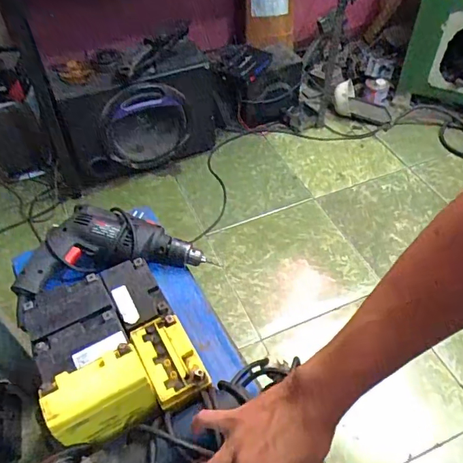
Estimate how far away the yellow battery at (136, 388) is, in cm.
56.5
